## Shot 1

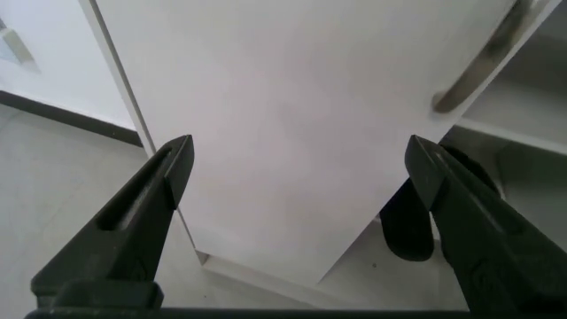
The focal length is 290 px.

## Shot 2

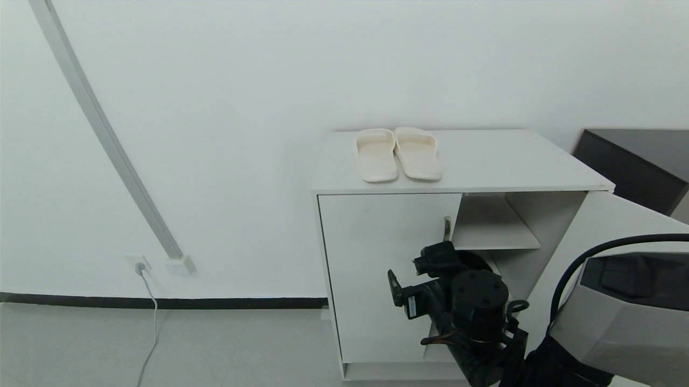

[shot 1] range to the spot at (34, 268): 499 mm
